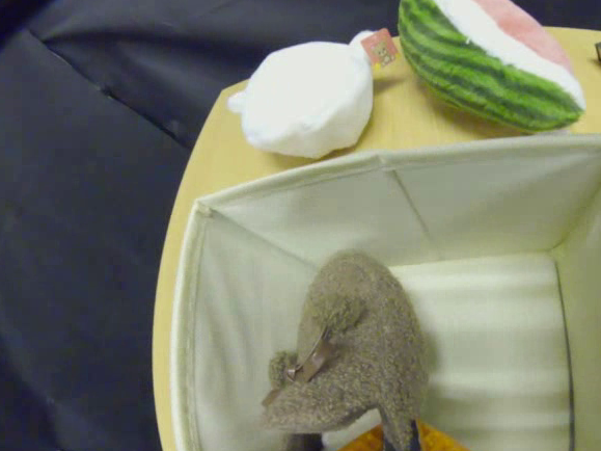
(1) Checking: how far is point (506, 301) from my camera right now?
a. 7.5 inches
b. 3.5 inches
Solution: a
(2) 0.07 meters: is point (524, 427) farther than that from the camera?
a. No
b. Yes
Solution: b
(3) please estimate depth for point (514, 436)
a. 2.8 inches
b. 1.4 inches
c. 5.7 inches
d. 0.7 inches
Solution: c
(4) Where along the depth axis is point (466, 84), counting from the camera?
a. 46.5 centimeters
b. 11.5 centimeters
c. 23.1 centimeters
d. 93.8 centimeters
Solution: c
